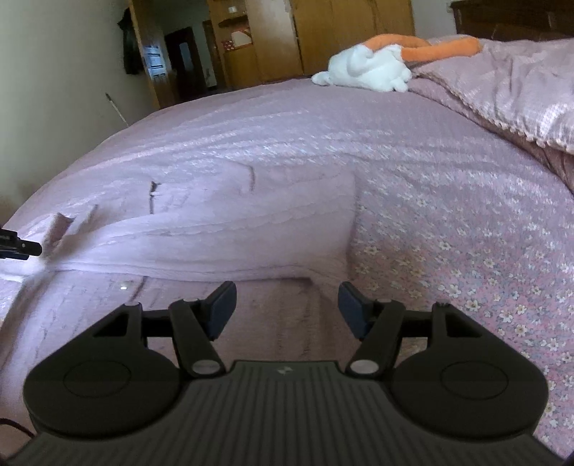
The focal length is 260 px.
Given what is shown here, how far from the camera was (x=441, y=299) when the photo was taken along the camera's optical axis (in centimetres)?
17.7

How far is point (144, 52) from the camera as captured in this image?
7.169 ft

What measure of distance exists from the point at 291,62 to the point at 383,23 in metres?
1.086

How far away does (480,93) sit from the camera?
0.470 meters

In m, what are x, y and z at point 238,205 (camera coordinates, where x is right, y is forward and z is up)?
(-0.058, 0.329, 0.022)

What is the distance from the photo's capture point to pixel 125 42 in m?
2.095

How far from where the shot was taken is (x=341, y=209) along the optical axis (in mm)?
282

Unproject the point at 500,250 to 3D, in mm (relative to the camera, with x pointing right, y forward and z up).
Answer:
(207, 196, -26)

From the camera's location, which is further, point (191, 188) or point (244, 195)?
point (191, 188)

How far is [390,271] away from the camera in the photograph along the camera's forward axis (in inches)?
8.26

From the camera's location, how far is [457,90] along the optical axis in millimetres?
531

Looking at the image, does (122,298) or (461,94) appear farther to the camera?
(461,94)

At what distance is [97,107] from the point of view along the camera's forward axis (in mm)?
1958

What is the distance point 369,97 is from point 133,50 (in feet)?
9.489

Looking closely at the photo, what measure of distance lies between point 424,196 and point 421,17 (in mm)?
2761

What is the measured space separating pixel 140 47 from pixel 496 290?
325.7 cm

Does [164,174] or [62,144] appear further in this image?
[62,144]

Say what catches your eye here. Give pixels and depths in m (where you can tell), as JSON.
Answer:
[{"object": "bunched pink quilt", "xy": [520, 82]}, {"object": "long band", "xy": [222, 247]}, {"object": "sweater", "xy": [272, 200], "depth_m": 0.323}, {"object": "pink floral cover", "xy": [466, 222], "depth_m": 0.237}]
